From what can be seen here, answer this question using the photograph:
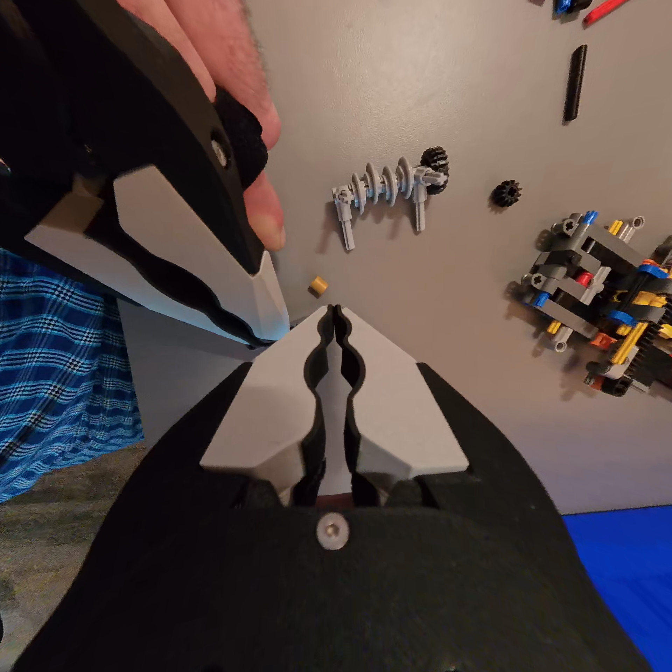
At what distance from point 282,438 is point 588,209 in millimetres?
211

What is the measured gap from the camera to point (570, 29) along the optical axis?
14.1cm

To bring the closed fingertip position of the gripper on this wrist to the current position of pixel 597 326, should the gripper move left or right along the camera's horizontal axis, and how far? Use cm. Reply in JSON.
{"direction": "right", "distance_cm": 16.0}

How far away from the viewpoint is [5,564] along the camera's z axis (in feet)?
3.478

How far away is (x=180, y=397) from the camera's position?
17.2cm

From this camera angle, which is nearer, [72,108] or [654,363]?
[72,108]

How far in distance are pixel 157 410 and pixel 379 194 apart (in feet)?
0.598

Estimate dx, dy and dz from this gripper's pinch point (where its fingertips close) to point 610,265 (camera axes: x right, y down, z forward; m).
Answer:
(0.161, -0.027, 0.014)

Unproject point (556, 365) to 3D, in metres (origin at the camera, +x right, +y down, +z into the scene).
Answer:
(0.147, 0.020, 0.188)

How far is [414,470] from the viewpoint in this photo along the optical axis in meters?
0.063

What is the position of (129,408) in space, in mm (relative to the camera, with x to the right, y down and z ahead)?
(-191, 67, 260)

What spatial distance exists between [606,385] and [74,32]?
25.4 cm

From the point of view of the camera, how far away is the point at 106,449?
0.962 ft

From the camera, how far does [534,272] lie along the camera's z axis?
17.1 centimetres

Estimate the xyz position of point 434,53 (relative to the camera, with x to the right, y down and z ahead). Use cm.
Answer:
(4.9, -14.0, 13.9)

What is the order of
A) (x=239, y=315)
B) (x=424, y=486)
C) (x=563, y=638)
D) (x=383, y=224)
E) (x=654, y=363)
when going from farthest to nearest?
(x=654, y=363) > (x=383, y=224) > (x=239, y=315) > (x=424, y=486) > (x=563, y=638)

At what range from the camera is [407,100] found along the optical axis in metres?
0.144

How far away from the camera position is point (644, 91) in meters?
0.151

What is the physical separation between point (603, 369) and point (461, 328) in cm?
8.5

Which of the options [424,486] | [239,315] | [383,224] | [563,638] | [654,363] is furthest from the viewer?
[654,363]

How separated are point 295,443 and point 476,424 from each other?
4.7 centimetres

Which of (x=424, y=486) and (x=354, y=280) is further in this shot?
(x=354, y=280)

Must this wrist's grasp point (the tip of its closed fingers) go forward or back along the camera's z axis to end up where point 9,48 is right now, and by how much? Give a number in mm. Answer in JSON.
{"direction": "back", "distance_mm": 105}

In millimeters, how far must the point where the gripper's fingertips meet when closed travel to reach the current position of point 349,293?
18

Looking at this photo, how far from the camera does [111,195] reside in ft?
0.297

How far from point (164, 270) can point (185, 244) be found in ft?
0.096
